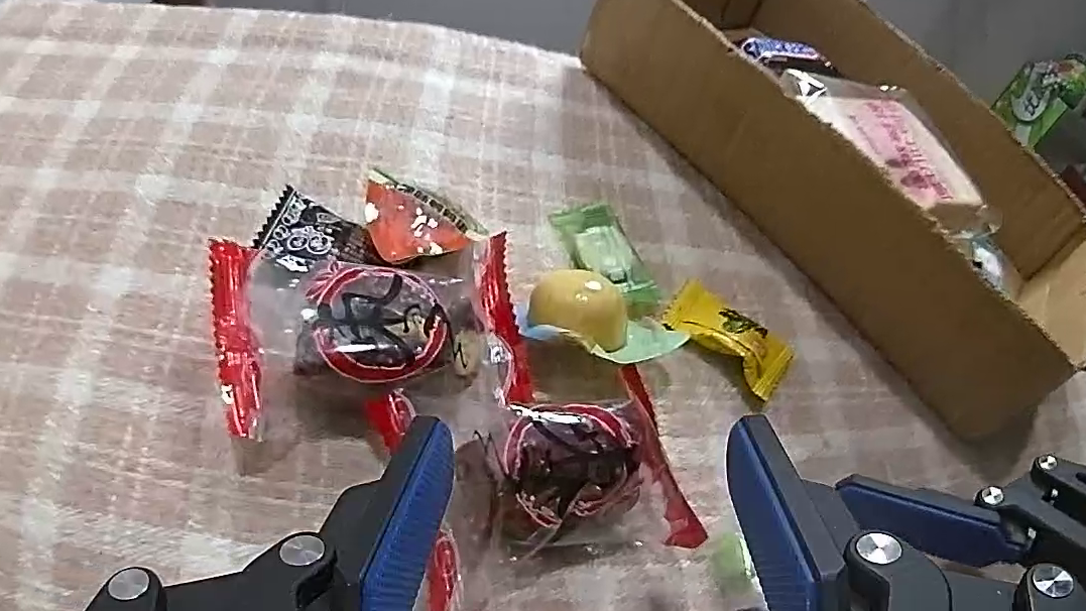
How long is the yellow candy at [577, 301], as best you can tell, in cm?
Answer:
Roughly 2.7 cm.
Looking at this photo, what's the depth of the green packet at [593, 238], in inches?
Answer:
8.4 in or so.
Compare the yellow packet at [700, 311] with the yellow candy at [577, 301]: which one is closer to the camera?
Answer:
Looks like the yellow candy.
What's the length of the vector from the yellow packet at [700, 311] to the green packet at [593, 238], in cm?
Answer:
Best guess: 4.4 cm.
